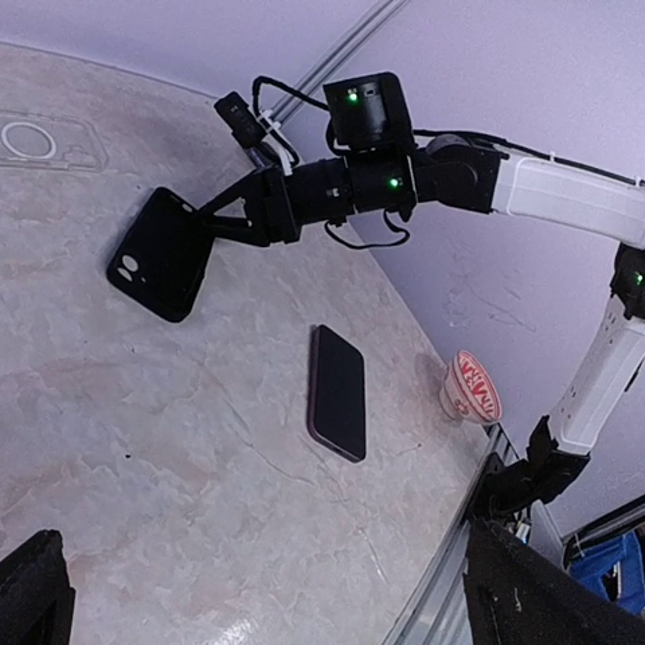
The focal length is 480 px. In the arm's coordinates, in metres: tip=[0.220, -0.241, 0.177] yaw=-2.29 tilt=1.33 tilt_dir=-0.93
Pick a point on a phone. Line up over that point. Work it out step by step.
Phone: at (337, 399)
Going straight down, the gripper lands at: (44, 620)
Error right in the picture ≈ 0.229 m
Error up in the picture ≈ 0.240 m
Picture right, in the arm's axes = (cos(yaw), sin(yaw)) = (cos(-2.29), sin(-2.29)) = (-0.659, -0.752)
Picture up, in the arm's axes = (-sin(yaw), cos(yaw)) = (0.752, -0.659)
Move = error right * picture right + error up * picture up = 0.229 * (-0.659, -0.752) + 0.240 * (0.752, -0.659) = (0.030, -0.330) m
New position = tip + move = (0.220, -0.241) + (0.030, -0.330) = (0.250, -0.571) m
Length of the move = sqrt(0.030^2 + (-0.330)^2) = 0.331 m
Lined up already (within 0.02 m)? 0.331 >= 0.02, so no
